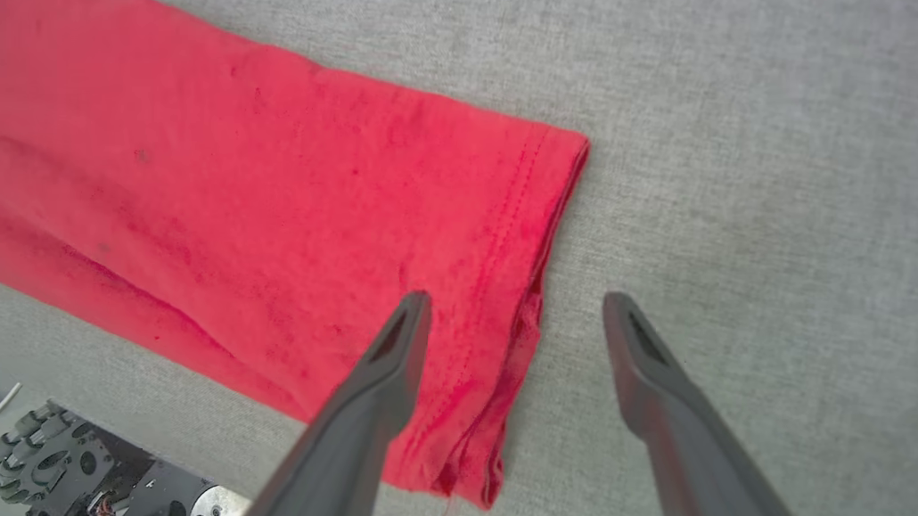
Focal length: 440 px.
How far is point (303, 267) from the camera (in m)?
0.159
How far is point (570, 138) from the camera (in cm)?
13.9
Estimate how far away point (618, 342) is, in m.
0.094
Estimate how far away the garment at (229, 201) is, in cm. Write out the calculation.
Actual size ≈ 13.0 cm
Edges: (179, 362), (277, 49)
Size in the image = √((277 − 179)² + (362 − 49)²) = 328 px
Distance from the camera = focal length × actual size / size in the image = 440 × 13.0 / 328 = 17.4 cm
